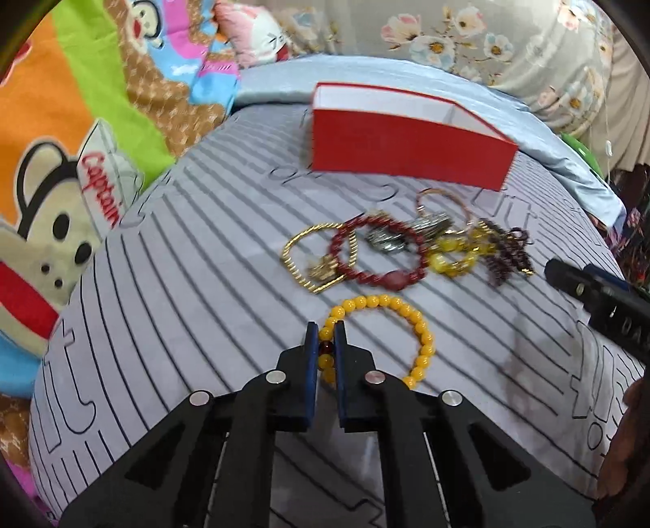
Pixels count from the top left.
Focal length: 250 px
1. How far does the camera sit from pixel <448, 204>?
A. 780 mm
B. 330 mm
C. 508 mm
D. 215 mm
D. 215 mm
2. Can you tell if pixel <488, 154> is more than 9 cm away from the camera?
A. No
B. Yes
B. Yes
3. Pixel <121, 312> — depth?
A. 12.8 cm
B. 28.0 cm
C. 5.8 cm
A. 12.8 cm
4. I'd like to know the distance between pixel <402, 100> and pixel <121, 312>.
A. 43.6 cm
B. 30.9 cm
A. 43.6 cm
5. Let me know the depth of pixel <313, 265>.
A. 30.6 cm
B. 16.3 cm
B. 16.3 cm
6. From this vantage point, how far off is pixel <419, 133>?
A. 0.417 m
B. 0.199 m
B. 0.199 m
